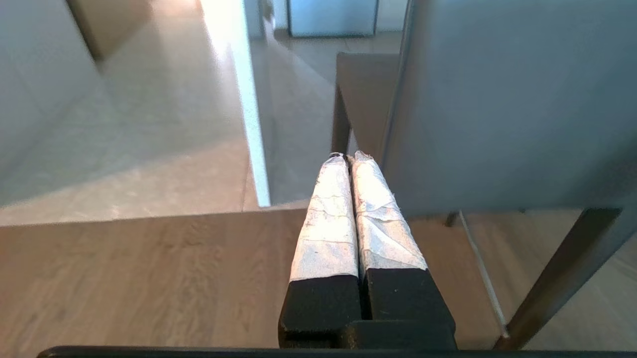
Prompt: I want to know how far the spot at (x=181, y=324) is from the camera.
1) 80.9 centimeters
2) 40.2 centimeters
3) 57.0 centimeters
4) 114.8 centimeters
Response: 1)

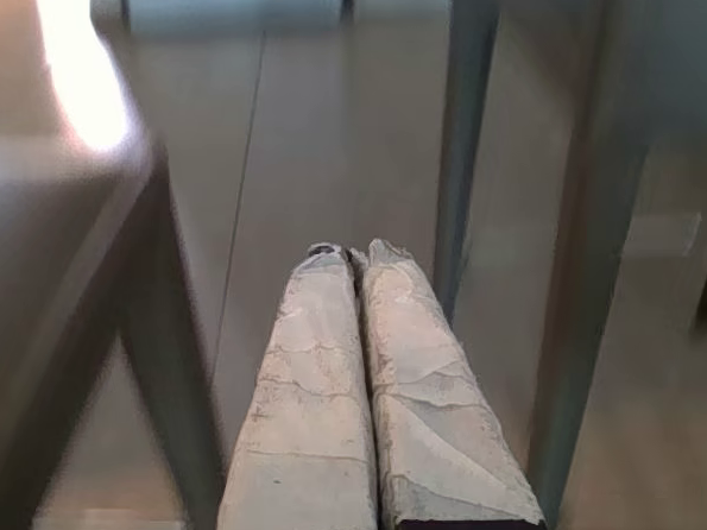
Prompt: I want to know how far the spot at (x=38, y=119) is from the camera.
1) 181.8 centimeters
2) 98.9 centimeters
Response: 1)

